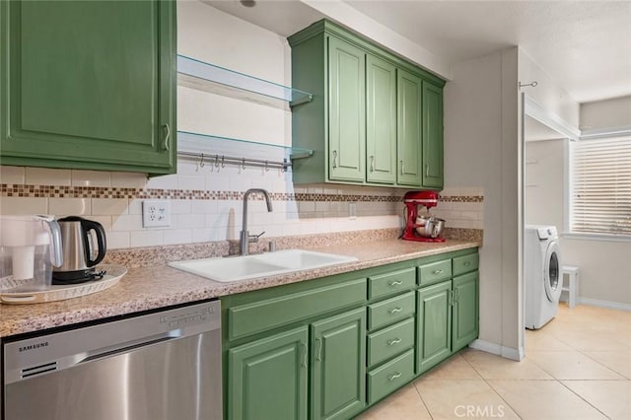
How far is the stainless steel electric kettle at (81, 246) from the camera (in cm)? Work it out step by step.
Edge pixels: (77, 215), (77, 283)
True size ≈ 23.5 cm
Size in pixels = 283 − 215 = 68 px
Focal length ≈ 350 px
Distance from the camera = focal length × true size / size in pixels = 350 × 23.5 / 68 = 121.0 cm
